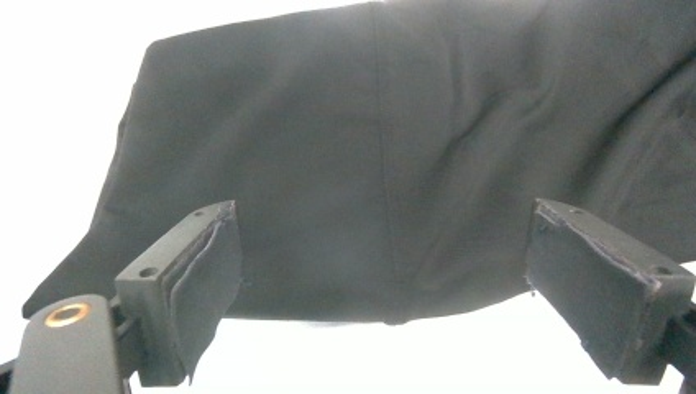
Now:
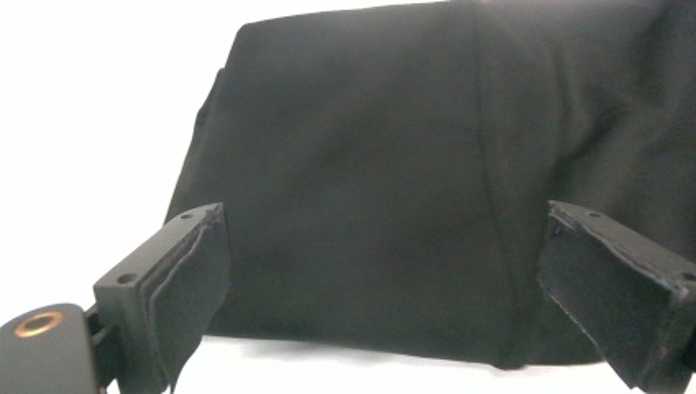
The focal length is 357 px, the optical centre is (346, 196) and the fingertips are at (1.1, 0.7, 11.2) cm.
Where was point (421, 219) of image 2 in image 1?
[321, 203]
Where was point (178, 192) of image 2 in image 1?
[104, 195]
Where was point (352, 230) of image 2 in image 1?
[260, 218]
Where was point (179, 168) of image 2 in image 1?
[103, 175]
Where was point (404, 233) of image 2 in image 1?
[306, 217]
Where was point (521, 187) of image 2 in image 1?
[413, 168]
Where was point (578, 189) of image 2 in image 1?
[465, 165]
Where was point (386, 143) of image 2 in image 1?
[292, 138]
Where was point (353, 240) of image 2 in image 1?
[261, 226]
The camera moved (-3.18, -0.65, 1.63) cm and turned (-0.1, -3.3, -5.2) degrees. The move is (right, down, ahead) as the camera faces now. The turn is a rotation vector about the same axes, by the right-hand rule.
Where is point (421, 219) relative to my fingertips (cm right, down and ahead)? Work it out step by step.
Match in image 1: (321, 203)
Lens distortion: small
Without the rotation = (321, 203) rotated by (0.1, 3.3, 5.2) degrees = (341, 201)
Disparity in x = 341 - 421 = -80 px
Pixels from centre = 341 - 346 = -5 px
Depth = (focal length · move right - pixels from centre · move ahead) / disparity = (357 · (-3.18) - (-5) · 1.63) / (-80) = (-1135.26 - (-8.15)) / (-80) = -1127.11 / (-80) = 14.1 cm
Right of the camera = (x - centre x) · depth / focal length = (421 - 346) · 14.1 / 357 = 3.0 cm
Down from the camera = (y - centre y) · depth / focal length = (219 - 196) · 14.1 / 357 = 0.9 cm
Offset = (right, down, depth) - fingertips = (3.0, 0.9, 14.1) - (1.1, 0.7, 11.2) = (1.9, 0.2, 2.9) cm
Would closing now pinch that exact spot? no
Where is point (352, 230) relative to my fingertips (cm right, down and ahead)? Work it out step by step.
Match in image 1: (260, 218)
Lens distortion: small
Without the rotation = (260, 218) rotated by (0.1, 3.3, 5.2) degrees = (280, 210)
Disparity in x = 280 - 352 = -72 px
Pixels from centre = 280 - 346 = -66 px
Depth = (focal length · move right - pixels from centre · move ahead) / disparity = (357 · (-3.18) - (-66) · 1.63) / (-72) = (-1135.26 - (-107.58)) / (-72) = -1027.68 / (-72) = 14.3 cm
Right of the camera = (x - centre x) · depth / focal length = (352 - 346) · 14.3 / 357 = 0.2 cm
Down from the camera = (y - centre y) · depth / focal length = (230 - 196) · 14.3 / 357 = 1.4 cm
Offset = (right, down, depth) - fingertips = (0.2, 1.4, 14.3) - (1.1, 0.7, 11.2) = (-0.9, 0.7, 3.1) cm
Would closing now pinch that exact spot? no
